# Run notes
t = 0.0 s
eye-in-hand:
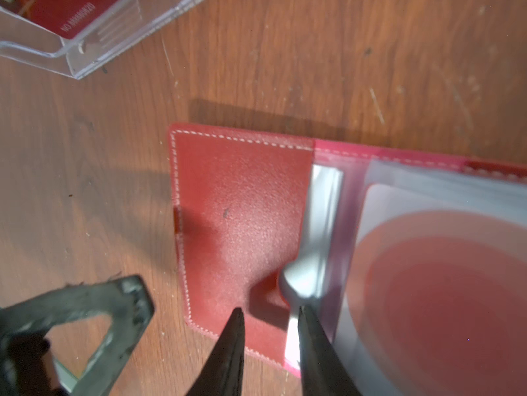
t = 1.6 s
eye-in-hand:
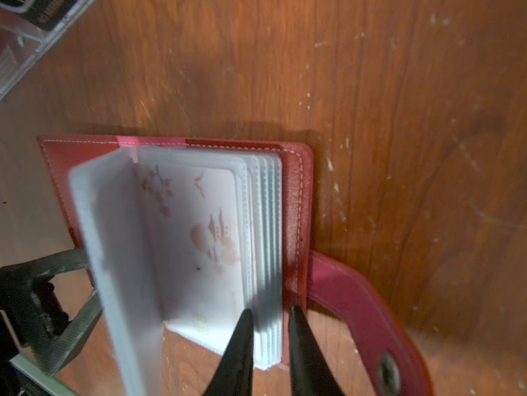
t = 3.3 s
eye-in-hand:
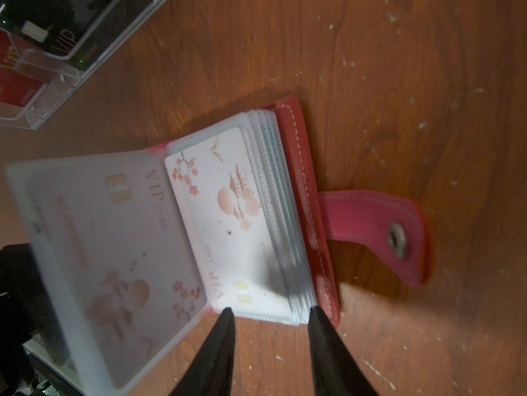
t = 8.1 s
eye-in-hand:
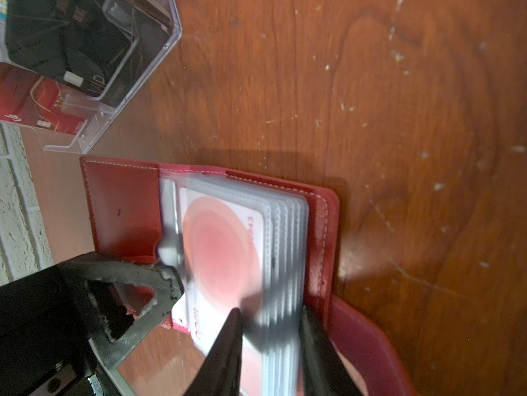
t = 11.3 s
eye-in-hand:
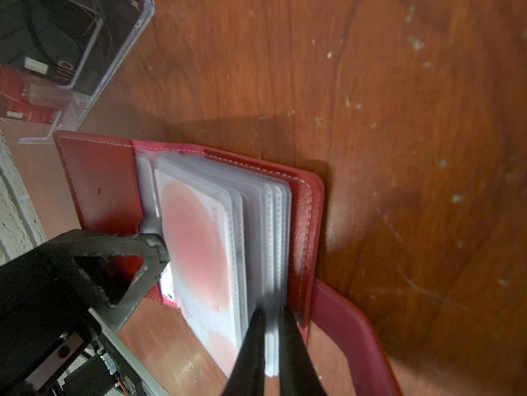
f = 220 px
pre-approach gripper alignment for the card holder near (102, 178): 9.6cm to the left / 3.7cm up
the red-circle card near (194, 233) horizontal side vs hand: left
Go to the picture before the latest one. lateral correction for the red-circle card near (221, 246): 2.0cm to the left
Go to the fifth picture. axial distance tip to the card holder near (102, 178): 5.7cm
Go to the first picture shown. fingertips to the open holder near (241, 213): 4.5cm
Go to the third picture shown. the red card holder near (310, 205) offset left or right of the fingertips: 1.8cm to the right
